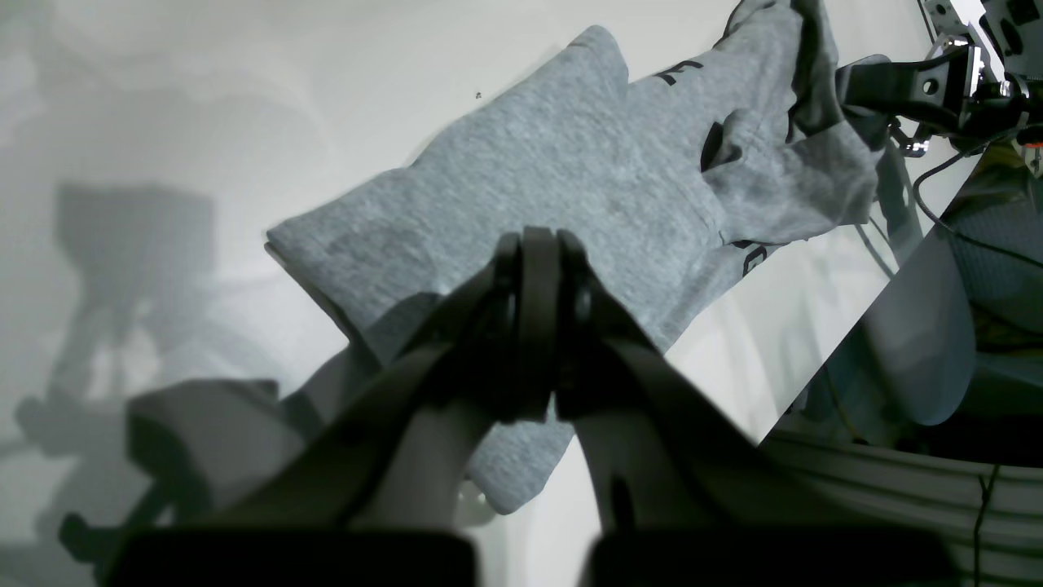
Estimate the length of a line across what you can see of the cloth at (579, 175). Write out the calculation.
Real span ≈ 19.1 cm
Endpoints: (520, 82), (680, 333)
Span in pixels = √((680 - 520)² + (333 - 82)²) = 298 px
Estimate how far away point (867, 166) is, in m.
0.358
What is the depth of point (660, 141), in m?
0.302
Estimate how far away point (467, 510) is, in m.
0.229
